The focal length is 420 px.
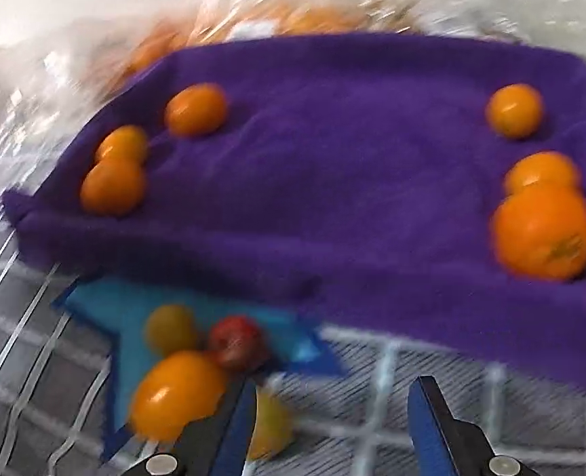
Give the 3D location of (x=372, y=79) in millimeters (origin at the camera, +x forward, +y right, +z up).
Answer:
(281, 55, 114)

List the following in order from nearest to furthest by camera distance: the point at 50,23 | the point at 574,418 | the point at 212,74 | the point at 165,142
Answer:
the point at 574,418 → the point at 165,142 → the point at 212,74 → the point at 50,23

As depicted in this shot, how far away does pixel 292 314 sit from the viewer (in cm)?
17.2

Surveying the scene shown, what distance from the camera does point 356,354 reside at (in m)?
0.157

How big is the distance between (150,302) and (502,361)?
6.38 inches

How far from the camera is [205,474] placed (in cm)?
7.0

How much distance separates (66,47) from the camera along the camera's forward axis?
14.29 inches

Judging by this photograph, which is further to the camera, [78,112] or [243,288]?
[78,112]

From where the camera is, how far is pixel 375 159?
225 mm

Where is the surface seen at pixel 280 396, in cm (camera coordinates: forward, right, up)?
(15.3, -0.5, -6.1)

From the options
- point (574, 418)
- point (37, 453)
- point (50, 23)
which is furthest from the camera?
point (50, 23)

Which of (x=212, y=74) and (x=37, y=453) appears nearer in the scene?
(x=37, y=453)

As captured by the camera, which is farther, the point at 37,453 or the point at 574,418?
the point at 37,453

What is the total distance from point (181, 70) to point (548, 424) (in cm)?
35.2

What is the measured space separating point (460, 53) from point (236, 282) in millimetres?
214

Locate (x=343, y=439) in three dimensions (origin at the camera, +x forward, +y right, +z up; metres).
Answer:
(0.136, 0.017, -0.071)

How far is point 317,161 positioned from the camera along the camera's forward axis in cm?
23.5

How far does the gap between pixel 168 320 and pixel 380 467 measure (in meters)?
0.101

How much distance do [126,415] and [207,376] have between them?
5.3 centimetres

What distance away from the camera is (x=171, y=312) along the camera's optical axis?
0.169m

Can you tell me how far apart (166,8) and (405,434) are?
525 millimetres

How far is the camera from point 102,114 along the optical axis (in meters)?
0.276

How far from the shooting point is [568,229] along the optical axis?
0.424 ft
